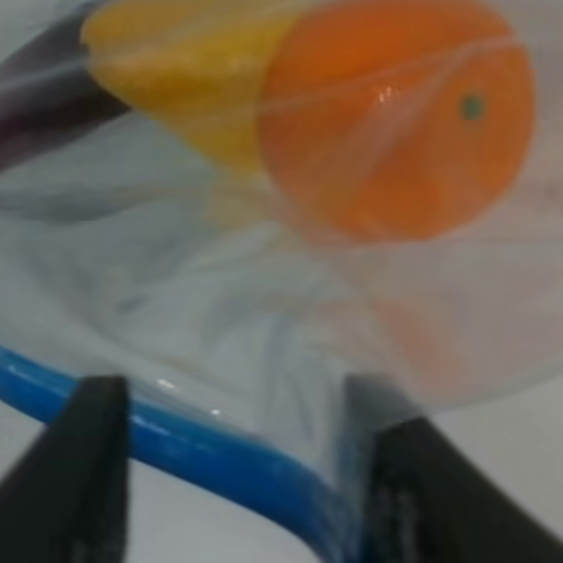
* **sideways offset of the orange at (398, 109) from fingertips (cm):** right 6.6
* **the bag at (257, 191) left/right from fingers (cm):** right 2.3
* **the orange at (398, 109) distance along gripper axis (cm):** 19.5
